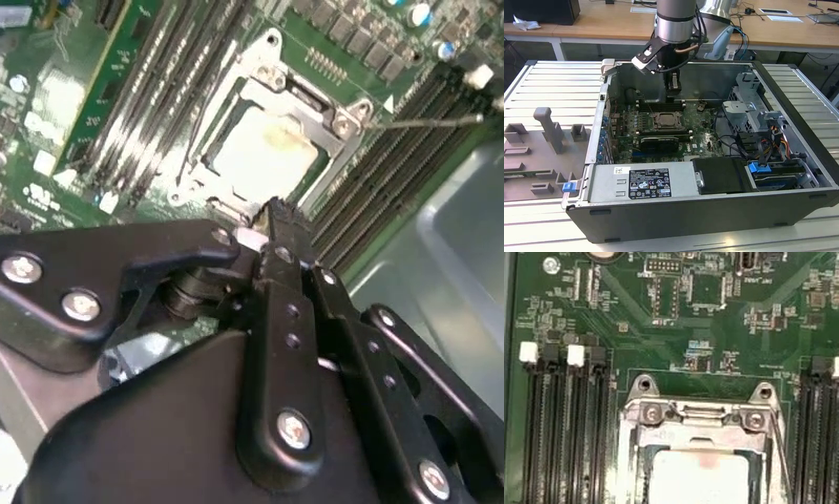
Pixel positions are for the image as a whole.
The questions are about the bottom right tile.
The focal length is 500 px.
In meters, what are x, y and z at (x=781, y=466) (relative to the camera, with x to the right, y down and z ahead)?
(0.051, 0.040, 0.233)

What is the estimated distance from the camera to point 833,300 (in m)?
0.229

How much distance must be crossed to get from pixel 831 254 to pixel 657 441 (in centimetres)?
11.7

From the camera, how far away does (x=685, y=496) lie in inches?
8.98

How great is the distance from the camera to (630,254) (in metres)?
0.228

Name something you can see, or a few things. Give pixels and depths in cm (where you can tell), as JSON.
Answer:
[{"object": "thin wire locking lever", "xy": [787, 491]}, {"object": "cpu cover", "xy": [695, 417], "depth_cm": 22.8}]

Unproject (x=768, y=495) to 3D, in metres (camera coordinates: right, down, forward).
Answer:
(0.045, 0.054, 0.234)

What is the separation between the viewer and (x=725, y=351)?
23.1 centimetres

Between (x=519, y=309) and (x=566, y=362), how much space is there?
0.115 ft

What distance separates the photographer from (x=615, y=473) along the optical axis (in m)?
0.235

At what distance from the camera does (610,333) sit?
0.758ft

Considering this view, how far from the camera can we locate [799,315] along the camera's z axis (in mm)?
230

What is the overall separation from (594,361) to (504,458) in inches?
2.67

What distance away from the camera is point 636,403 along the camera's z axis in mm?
229
